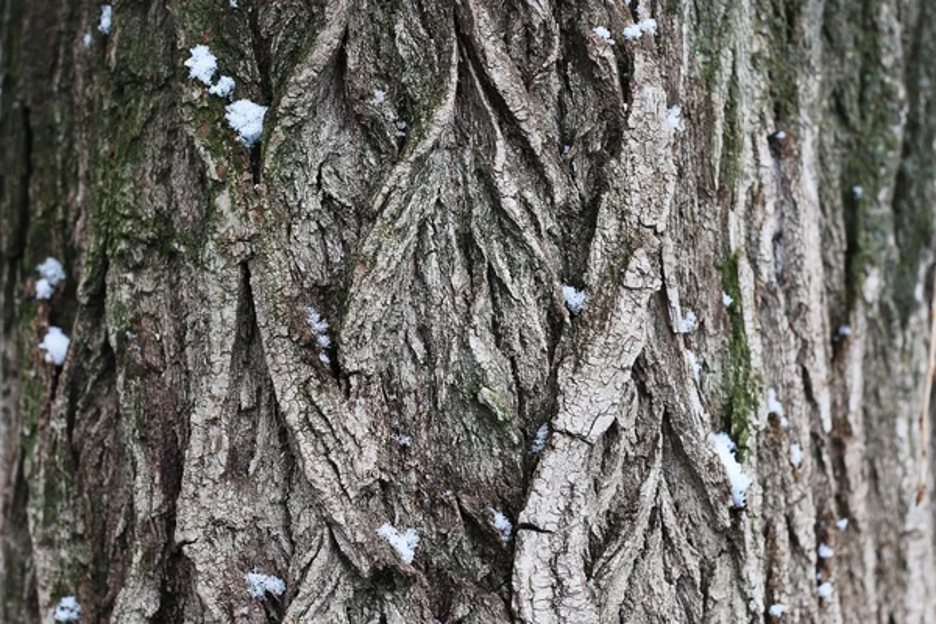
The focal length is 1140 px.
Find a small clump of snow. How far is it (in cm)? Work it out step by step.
Position in the image: (730, 467)
Opposite edges: (718, 434), (743, 506)
Size in pixels = √((743 − 718)² + (506 − 434)²) = 76 px
True size ≈ 4.5 cm
Distance from the camera = focal length × true size ÷ size in pixels = 1140 × 4.5 ÷ 76 = 67.5 cm
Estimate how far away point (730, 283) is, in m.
0.694
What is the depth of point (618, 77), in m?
0.657
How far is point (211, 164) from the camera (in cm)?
65.8
